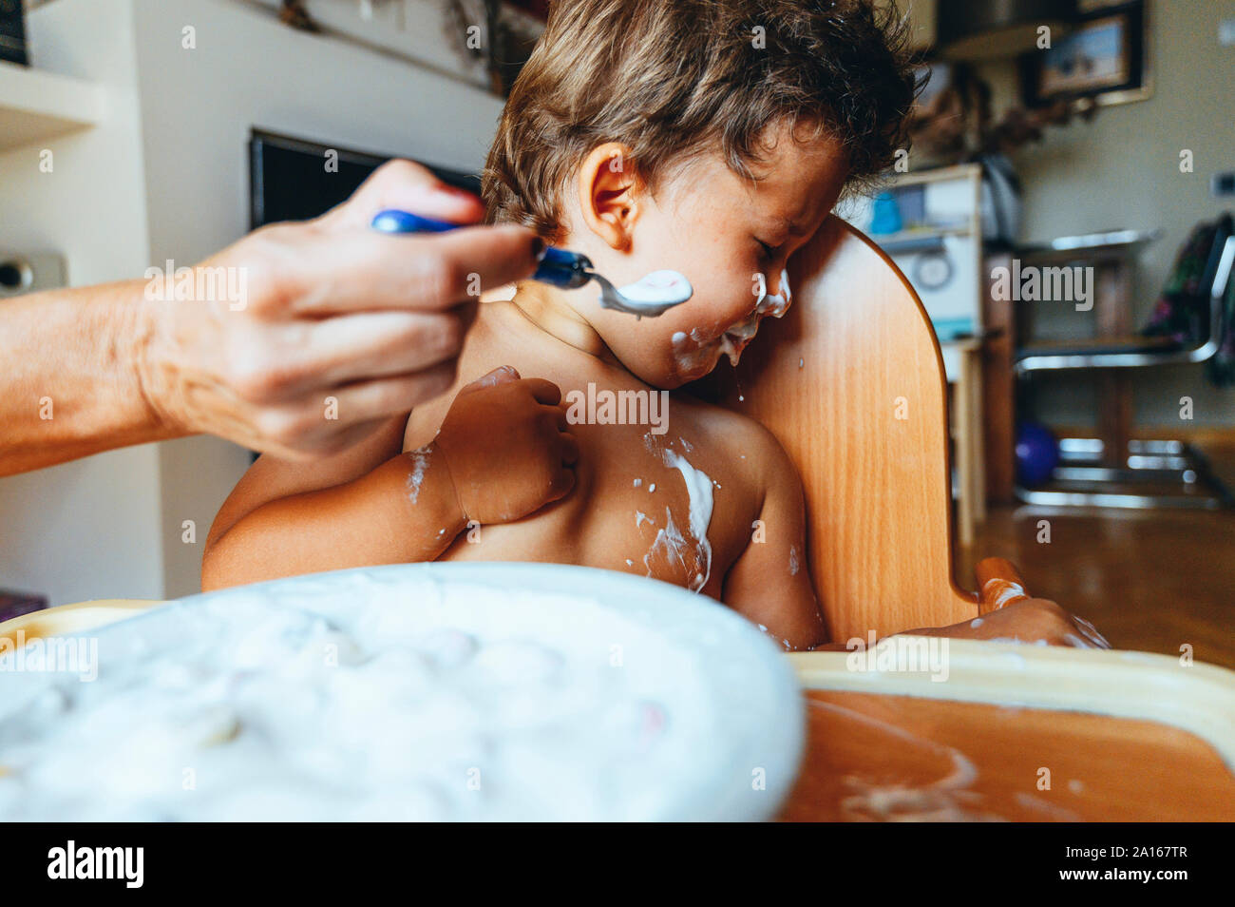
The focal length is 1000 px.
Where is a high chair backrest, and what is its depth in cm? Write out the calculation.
Location: (860, 435)
Edge pixels: (819, 231), (901, 627)
Span in pixels = √((901 - 819)² + (627 - 231)²) = 404 px
Real span ≈ 20.8 cm
Depth = focal length · real span / span in pixels = 1000 · 20.8 / 404 = 51.5 cm
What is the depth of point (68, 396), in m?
0.309
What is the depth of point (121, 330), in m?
0.301
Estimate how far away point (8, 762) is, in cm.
22.7
